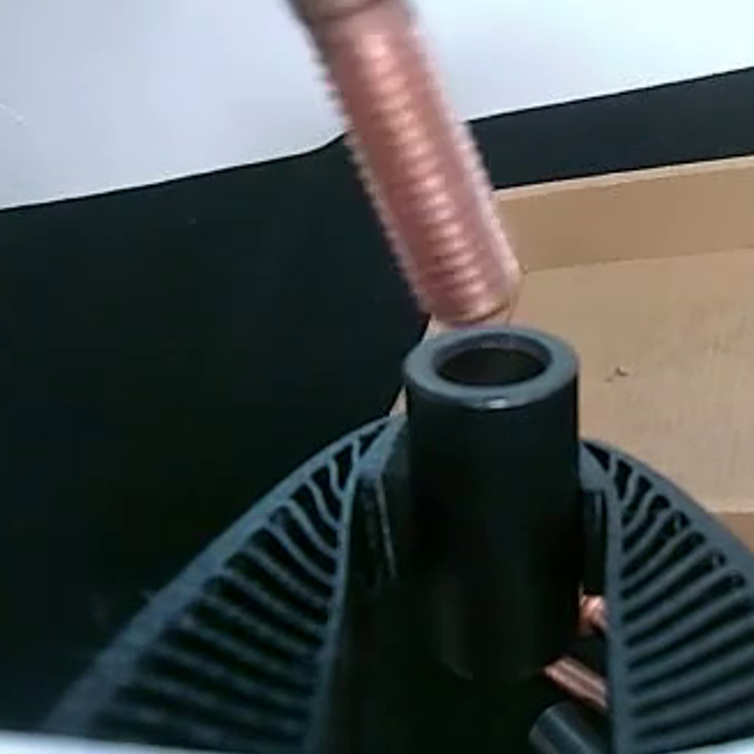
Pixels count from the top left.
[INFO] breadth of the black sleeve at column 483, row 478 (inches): 0.8
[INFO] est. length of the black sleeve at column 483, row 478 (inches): 1.7
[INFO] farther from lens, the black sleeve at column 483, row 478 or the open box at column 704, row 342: open box
